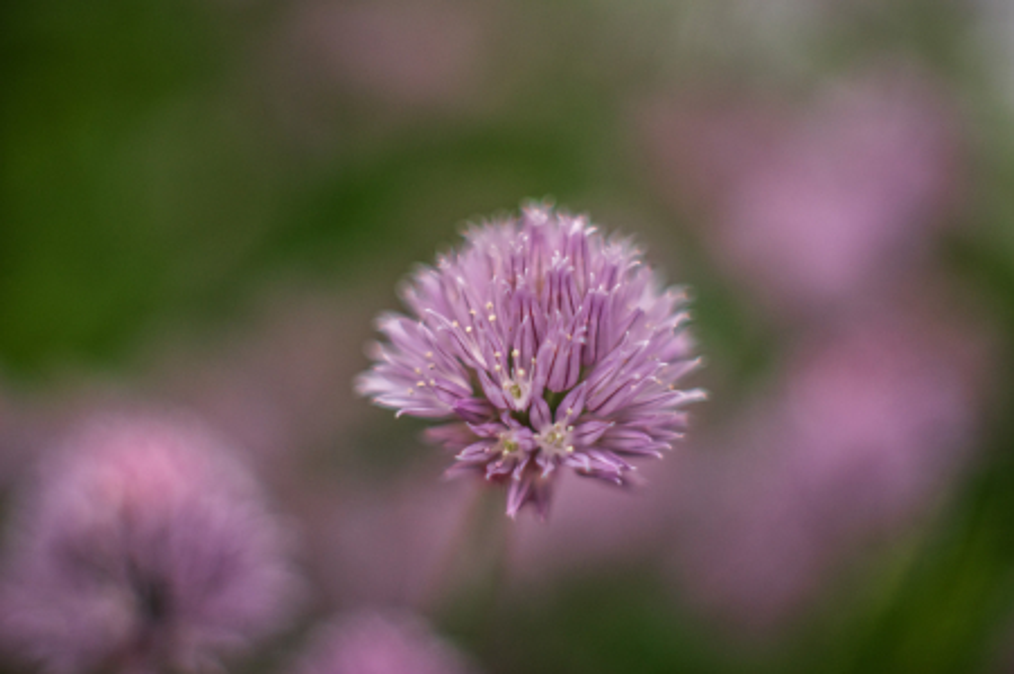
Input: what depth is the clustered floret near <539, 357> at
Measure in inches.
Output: ~4.4in.
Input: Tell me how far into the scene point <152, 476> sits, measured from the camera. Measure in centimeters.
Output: ~14.1cm.
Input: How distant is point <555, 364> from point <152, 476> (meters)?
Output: ~0.055m.
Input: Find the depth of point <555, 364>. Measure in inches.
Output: ~4.4in.
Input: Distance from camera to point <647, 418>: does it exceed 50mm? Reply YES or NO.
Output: YES.
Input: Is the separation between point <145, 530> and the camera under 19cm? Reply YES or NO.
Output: YES.
